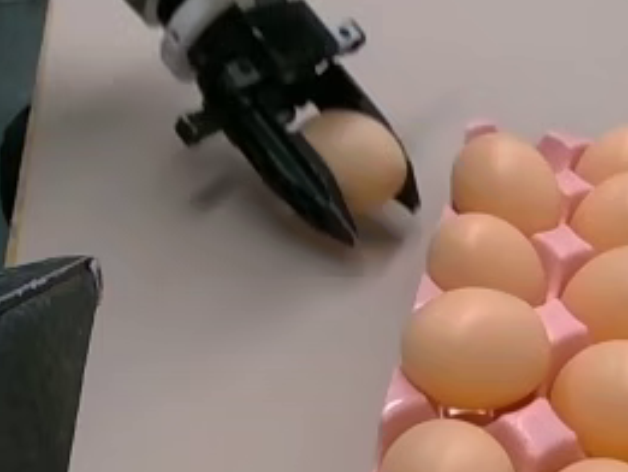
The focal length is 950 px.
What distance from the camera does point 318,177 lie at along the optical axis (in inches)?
14.71

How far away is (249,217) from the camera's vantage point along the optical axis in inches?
16.03

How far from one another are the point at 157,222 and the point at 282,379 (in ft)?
0.322

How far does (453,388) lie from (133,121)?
23.3 centimetres

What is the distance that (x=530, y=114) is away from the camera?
499 mm

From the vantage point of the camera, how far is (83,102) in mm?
464

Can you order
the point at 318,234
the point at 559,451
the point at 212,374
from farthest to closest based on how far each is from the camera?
1. the point at 318,234
2. the point at 212,374
3. the point at 559,451

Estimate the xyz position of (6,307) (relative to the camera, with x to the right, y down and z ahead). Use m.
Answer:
(-0.025, 0.006, 0.078)

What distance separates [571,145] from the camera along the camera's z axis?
0.425 m

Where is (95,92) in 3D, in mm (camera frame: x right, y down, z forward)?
(-108, -71, 474)

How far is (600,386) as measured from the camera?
11.32 inches

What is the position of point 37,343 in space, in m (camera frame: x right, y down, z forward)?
(-0.024, 0.009, 0.082)

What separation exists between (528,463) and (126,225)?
197 millimetres

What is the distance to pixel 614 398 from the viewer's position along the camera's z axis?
0.284m

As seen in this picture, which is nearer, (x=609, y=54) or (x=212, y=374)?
(x=212, y=374)

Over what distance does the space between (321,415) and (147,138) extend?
179mm

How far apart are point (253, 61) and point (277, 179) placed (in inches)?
1.89

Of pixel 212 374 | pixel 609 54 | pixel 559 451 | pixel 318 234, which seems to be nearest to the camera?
pixel 559 451

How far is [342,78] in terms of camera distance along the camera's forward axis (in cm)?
40.4

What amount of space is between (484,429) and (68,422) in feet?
0.707

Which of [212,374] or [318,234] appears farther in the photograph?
[318,234]

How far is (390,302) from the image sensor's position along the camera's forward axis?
0.376 m

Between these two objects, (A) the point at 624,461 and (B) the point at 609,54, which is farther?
(B) the point at 609,54
